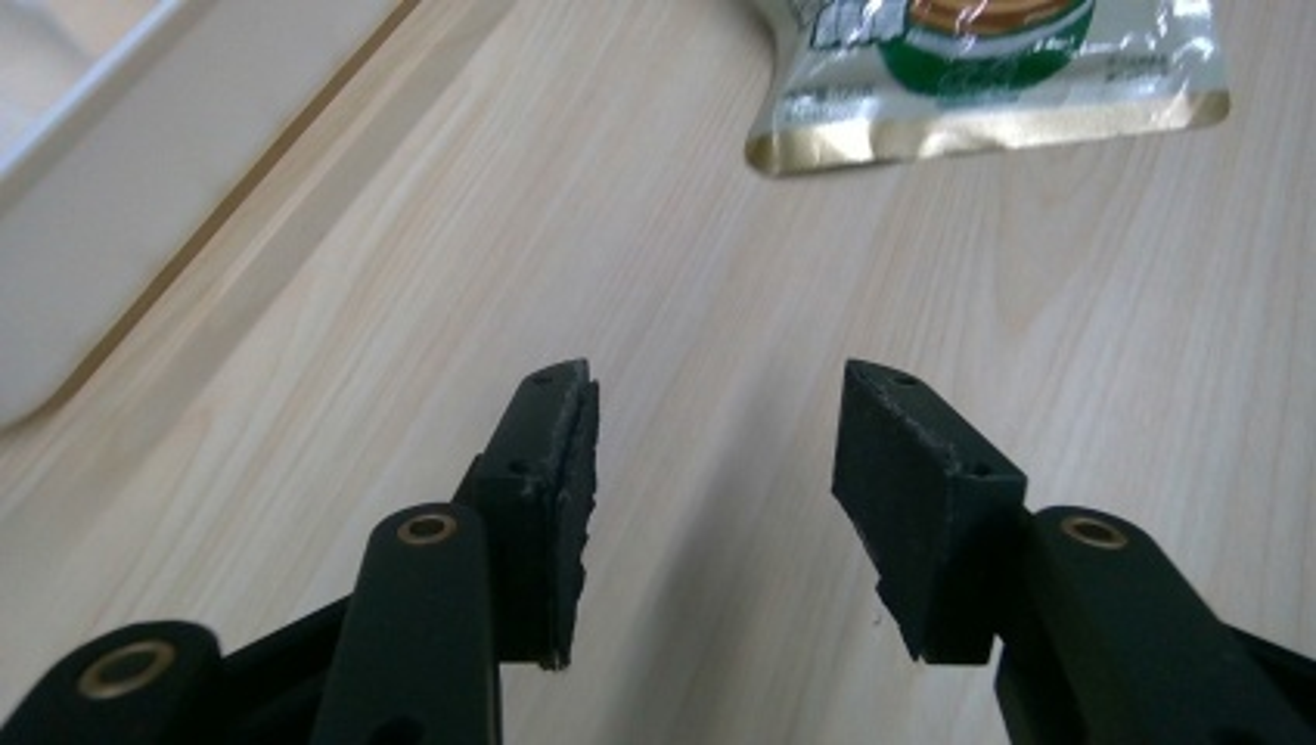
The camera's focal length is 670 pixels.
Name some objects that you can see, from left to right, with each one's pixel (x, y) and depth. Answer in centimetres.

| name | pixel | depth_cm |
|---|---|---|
| white plastic tray | [144, 147] | 15.0 |
| green silver foil packet | [858, 82] | 16.7 |

